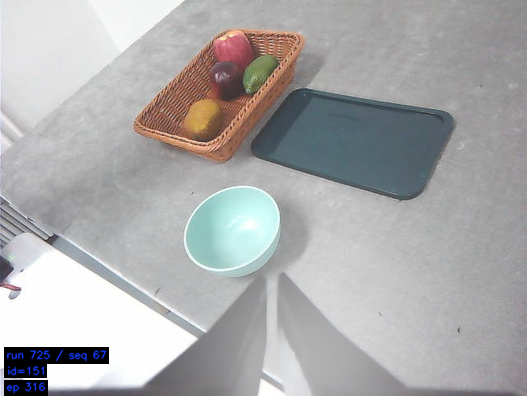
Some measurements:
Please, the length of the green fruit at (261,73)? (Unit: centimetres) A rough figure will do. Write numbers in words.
Eight centimetres
